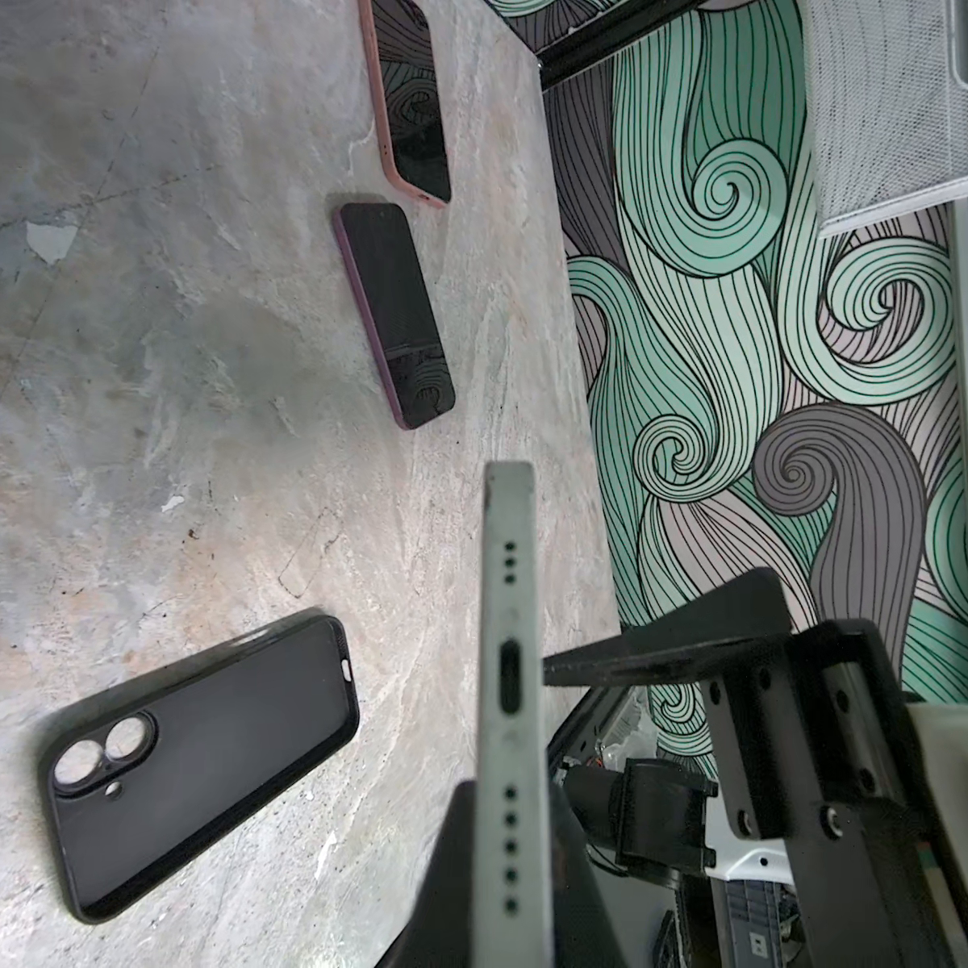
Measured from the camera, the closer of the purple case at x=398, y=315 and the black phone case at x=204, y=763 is the black phone case.
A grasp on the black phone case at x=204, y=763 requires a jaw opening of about 8.6cm.
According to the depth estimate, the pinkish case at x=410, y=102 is 42.7cm from the camera.
